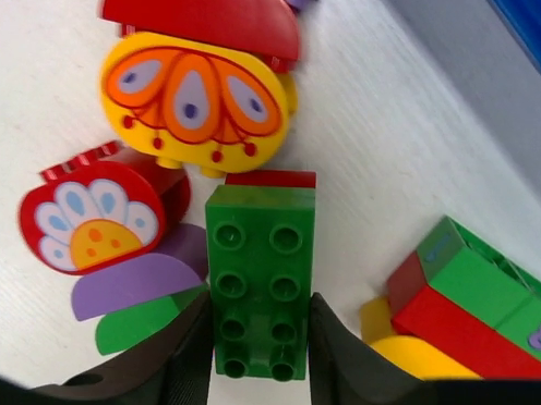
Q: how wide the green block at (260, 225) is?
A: roughly 1.2 inches
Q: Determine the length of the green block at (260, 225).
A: Around 2.5 inches long.
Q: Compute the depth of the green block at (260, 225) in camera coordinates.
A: It's roughly 4.8 inches from the lens.
